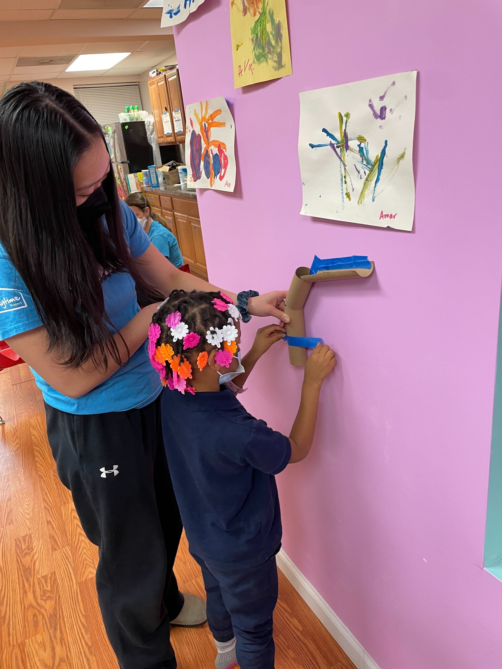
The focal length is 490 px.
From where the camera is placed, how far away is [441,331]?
2.47 feet

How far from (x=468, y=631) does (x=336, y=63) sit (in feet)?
3.26

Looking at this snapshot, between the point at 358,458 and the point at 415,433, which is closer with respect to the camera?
the point at 415,433

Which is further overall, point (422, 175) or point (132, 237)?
point (132, 237)

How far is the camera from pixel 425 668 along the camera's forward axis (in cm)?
100

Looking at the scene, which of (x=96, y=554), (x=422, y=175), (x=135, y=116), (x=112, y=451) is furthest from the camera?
(x=135, y=116)

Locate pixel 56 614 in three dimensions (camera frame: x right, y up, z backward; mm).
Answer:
(-614, -884, -1546)

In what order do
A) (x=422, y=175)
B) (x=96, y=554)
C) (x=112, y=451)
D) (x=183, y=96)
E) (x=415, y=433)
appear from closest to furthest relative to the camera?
(x=422, y=175)
(x=415, y=433)
(x=112, y=451)
(x=183, y=96)
(x=96, y=554)

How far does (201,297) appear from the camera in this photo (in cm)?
96

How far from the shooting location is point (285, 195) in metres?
1.02

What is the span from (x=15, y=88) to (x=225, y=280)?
29.2 inches

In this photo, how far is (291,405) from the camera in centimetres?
125

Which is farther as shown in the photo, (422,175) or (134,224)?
(134,224)

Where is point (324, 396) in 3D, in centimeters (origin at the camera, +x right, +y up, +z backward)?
(16, -14, -109)

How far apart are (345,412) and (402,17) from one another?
71cm

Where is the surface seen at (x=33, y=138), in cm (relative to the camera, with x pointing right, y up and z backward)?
(-34, 31, -77)

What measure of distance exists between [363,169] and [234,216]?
507 mm

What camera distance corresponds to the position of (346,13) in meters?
0.74

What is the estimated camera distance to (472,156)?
0.62 metres

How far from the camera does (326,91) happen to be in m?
0.81

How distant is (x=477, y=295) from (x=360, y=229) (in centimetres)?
25

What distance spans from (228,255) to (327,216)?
1.63 ft

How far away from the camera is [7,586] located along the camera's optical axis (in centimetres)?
168
